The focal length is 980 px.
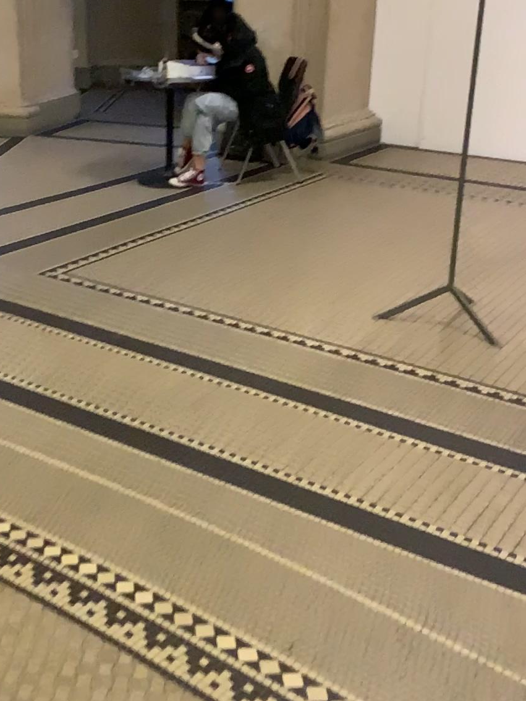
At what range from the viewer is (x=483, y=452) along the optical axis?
10.6 ft

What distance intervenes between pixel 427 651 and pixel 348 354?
5.60 ft

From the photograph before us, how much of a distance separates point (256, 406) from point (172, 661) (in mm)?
1325

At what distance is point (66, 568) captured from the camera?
2534 millimetres

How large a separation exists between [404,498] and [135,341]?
1.43 metres

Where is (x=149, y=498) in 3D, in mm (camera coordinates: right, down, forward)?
(-327, 424, 2867)

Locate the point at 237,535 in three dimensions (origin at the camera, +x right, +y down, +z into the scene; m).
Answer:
(-0.07, 0.50, 2.72)

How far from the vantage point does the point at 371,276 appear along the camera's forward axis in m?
4.79

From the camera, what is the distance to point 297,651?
2.30 meters

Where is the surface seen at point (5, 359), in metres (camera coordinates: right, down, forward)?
(-0.98, 0.04, 3.71)

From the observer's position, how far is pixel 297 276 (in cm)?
473

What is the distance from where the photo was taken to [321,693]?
2179mm

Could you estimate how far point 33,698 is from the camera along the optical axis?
6.94 feet

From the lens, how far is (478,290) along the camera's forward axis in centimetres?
469

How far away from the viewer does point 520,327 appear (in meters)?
4.26
